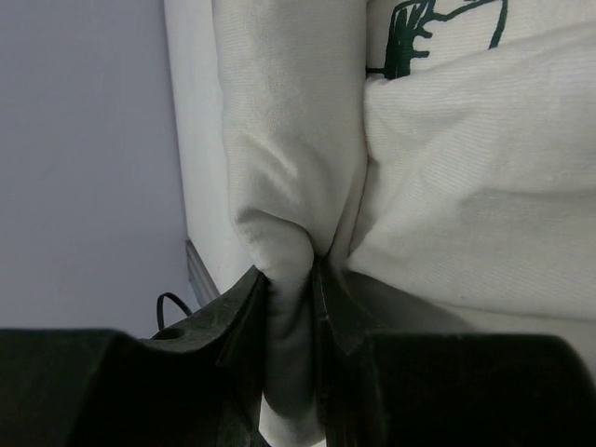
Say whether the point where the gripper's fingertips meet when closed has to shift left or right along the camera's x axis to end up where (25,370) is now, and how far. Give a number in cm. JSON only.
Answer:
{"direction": "left", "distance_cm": 1.9}

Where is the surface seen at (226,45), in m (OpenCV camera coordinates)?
(-0.024, -0.053, 0.110)

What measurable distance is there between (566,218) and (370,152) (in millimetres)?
61

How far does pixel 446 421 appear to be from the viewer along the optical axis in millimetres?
29

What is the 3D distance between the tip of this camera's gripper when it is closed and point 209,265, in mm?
316

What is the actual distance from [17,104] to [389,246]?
21.57 inches

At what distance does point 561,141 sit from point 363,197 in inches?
2.55

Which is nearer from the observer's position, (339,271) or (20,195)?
(339,271)

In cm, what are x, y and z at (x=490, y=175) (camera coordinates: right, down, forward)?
(3.7, -0.9, 7.4)

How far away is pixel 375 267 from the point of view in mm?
114

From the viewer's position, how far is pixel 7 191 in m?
0.478

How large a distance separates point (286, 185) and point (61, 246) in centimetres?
54.2

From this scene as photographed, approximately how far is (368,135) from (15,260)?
0.579 meters

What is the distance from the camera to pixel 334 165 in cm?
11.2

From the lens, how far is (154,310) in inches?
24.20

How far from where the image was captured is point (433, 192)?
0.087m

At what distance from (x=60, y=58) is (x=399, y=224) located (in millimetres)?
543

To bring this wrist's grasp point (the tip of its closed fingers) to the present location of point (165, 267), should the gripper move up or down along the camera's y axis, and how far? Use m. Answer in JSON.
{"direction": "down", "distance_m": 0.058}

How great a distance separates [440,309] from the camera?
0.097 meters

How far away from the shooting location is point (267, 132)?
10.7 cm

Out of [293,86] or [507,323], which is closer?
[507,323]

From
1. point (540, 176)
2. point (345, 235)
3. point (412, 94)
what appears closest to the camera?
point (540, 176)

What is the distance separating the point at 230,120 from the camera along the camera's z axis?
0.117 metres

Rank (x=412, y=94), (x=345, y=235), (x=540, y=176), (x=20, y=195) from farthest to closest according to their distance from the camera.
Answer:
(x=20, y=195) → (x=345, y=235) → (x=412, y=94) → (x=540, y=176)

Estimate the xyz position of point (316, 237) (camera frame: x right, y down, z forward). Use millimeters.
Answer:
(3, 5, 120)

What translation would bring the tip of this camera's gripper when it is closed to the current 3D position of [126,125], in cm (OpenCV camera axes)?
(-25.2, -15.7, 37.2)

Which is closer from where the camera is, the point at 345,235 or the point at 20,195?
the point at 345,235
